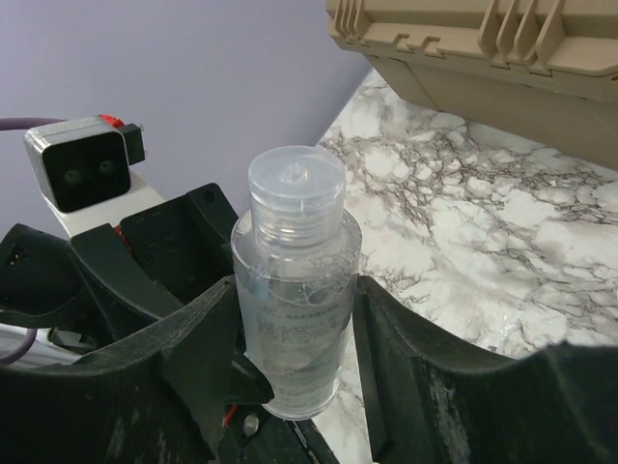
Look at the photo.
- What's the distance to point x=226, y=37 from the camera position? Round it.
- 67 cm
- Tell me how far it is between point x=415, y=283 and point x=523, y=116. Round it.
- 23 cm
- Distance of point x=415, y=283 from the lens? Round it.
- 48 cm
- Can you tell me which is farther away, point x=523, y=116 or point x=31, y=307?
- point x=523, y=116
- Distance from point x=69, y=310 to point x=31, y=307? Round it.
- 2 cm
- depth from camera for point x=69, y=310
Round it.
- 25 cm
- Point x=474, y=326 or point x=76, y=198, farther from camera?
- point x=474, y=326
